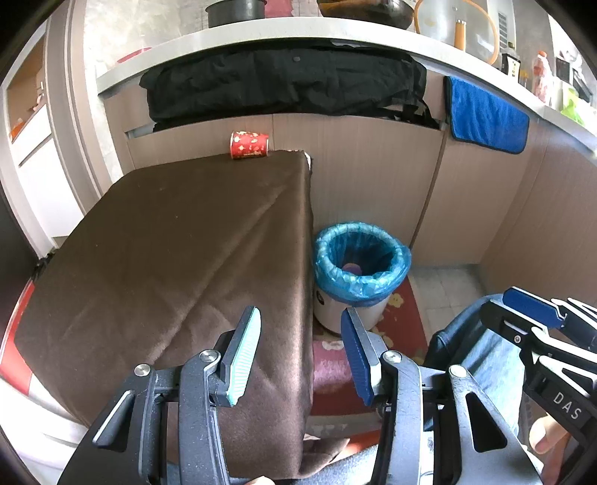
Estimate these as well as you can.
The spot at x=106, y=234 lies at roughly 30.5 cm from the camera.
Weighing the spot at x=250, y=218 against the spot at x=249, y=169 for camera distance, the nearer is the spot at x=250, y=218.
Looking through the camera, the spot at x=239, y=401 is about 15.1 cm away.
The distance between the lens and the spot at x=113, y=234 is 30.2 cm.
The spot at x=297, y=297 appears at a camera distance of 22.9 cm.
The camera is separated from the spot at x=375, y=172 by 54.8 cm.
